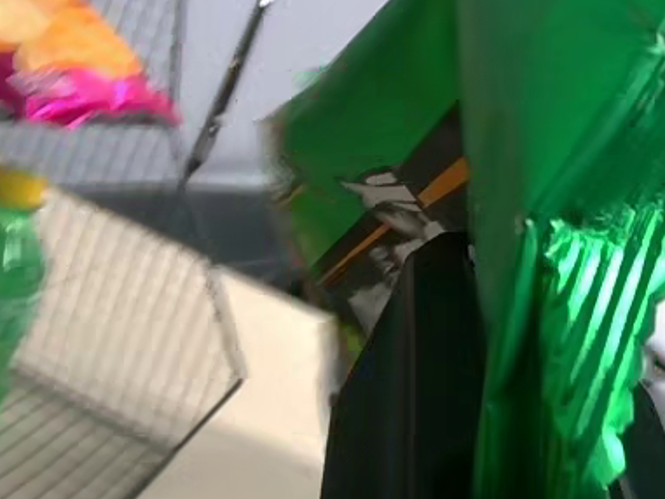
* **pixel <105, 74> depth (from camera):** 35.3 centimetres
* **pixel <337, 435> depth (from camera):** 7.3 centimetres
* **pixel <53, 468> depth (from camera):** 42.3 centimetres
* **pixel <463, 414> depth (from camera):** 6.7 centimetres
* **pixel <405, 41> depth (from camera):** 9.8 centimetres
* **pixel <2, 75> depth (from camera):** 30.4 centimetres
